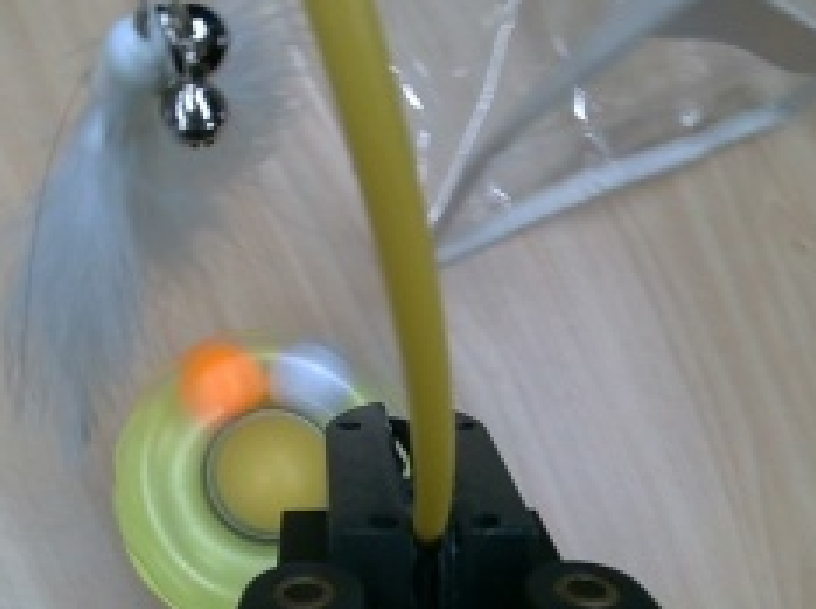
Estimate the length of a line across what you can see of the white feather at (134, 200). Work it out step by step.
Real size ~ 6.4 cm
Endpoints: (53, 163), (206, 233)
Apparent size = sqrt((206 - 53)**2 + (233 - 163)**2) = 168 px
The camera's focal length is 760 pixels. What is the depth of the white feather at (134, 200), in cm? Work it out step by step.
Distance = focal length * real size / apparent size = 760 * 6.4 / 168 = 29.0 cm
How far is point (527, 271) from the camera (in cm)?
32.8
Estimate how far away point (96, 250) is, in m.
0.29
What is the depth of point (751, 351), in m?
0.35
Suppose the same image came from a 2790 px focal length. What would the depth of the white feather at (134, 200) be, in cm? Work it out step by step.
Distance = focal length * real size / apparent size = 2790 * 6.4 / 168 = 106.3 cm
